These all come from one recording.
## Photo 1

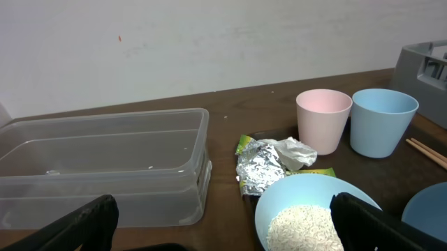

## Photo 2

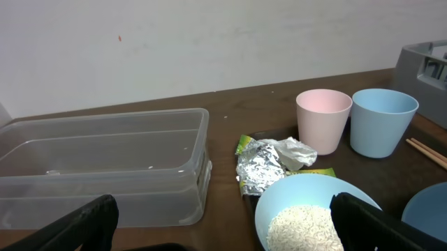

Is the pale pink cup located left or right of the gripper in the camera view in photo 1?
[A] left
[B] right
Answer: [B]
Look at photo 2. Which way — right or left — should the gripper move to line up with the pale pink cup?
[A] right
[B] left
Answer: [A]
